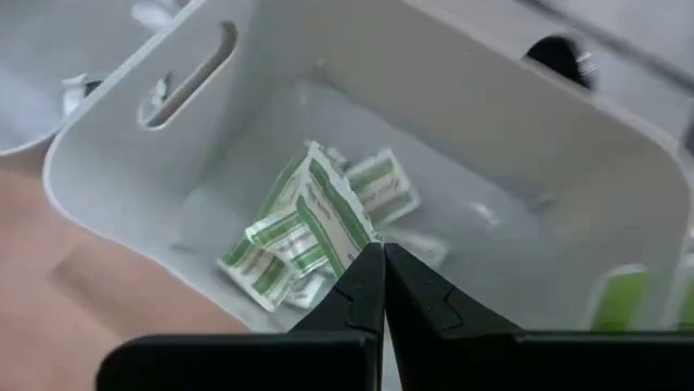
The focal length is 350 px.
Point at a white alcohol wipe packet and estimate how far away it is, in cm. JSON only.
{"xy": [384, 189], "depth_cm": 19.0}
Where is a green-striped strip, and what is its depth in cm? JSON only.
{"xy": [309, 217], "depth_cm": 17.3}
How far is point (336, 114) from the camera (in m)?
0.208
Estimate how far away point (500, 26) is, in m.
0.255
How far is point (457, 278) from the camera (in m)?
0.182
